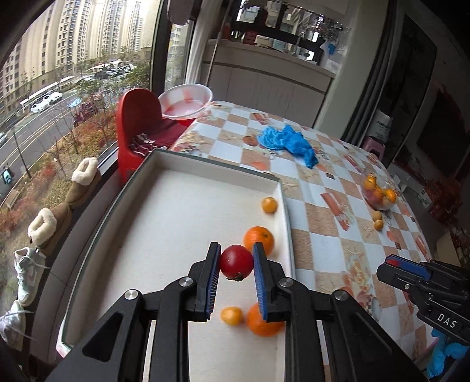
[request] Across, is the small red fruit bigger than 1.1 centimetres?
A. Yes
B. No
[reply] A.
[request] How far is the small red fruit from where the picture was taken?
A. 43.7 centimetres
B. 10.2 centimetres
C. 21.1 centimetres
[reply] B.
